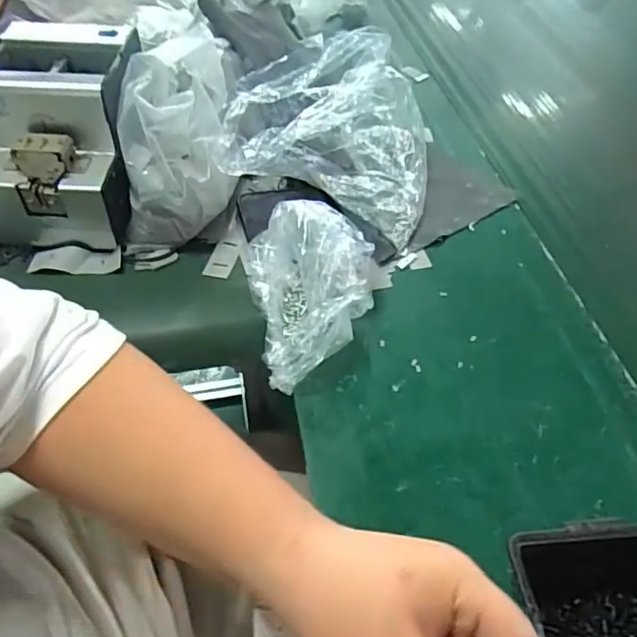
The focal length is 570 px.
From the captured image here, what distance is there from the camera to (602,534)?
0.35 meters

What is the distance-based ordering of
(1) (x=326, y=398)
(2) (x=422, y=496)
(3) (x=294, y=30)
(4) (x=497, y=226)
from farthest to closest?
(3) (x=294, y=30) > (4) (x=497, y=226) > (1) (x=326, y=398) > (2) (x=422, y=496)

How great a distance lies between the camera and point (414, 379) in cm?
49.7

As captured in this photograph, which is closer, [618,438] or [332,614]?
[332,614]

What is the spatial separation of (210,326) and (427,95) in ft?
1.74

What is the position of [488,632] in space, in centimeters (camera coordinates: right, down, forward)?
(7.3, 13.5, 25.7)

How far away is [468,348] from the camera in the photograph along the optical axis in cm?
51.5

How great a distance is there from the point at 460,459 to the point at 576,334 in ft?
0.58

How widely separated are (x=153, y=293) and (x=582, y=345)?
398 mm

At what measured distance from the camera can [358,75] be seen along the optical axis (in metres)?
0.59

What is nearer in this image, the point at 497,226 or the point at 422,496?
the point at 422,496

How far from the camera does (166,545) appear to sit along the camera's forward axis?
1.043 feet

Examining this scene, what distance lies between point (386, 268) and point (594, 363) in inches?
8.10

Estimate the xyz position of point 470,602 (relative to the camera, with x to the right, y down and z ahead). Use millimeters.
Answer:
(67, 125, 262)

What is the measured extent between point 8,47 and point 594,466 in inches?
24.80

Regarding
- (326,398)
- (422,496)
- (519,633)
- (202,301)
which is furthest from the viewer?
(202,301)

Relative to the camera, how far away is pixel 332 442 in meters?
0.45

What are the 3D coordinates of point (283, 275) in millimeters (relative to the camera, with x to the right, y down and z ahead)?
(-32, -40, 528)

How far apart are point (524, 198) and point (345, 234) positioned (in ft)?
0.88

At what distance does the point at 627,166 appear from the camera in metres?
1.29

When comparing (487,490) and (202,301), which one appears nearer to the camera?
(487,490)

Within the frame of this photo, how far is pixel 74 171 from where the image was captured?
0.52 metres

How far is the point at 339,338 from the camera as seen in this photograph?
1.595 feet
